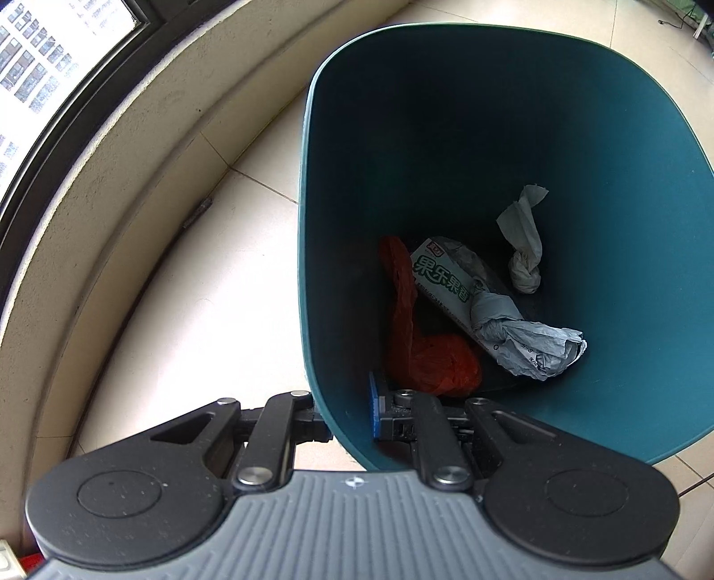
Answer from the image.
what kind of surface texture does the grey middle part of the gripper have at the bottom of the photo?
it has a ribbed surface with parallel raised lines.
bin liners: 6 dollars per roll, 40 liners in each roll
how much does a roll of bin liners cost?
a roll of bin liners costs 6 dollars.
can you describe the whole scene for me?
a gripper is reaching over the rim of a teal bin that has a few crumpled bits of rubbish in it, including something red and a wrapper with green lettering. the bin stands on a pale tiled floor beside a window, and a tall building shows through the glass.
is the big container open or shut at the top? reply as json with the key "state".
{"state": "open"}
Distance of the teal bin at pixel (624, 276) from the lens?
approximately 8.3 in
